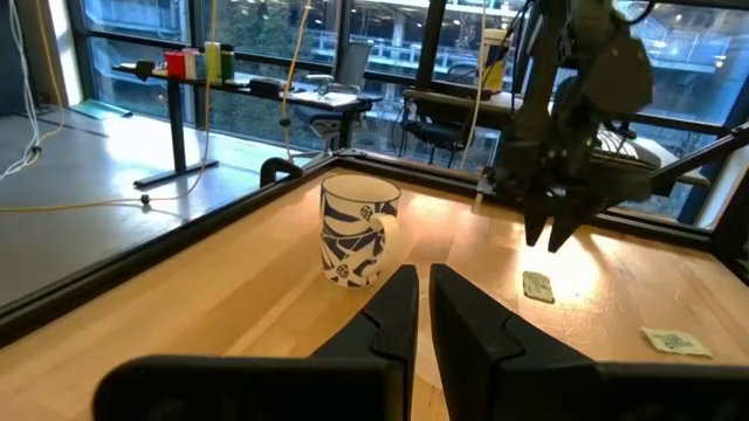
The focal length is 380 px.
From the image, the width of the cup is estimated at 7.9 cm.
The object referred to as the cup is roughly 12.4 cm long.
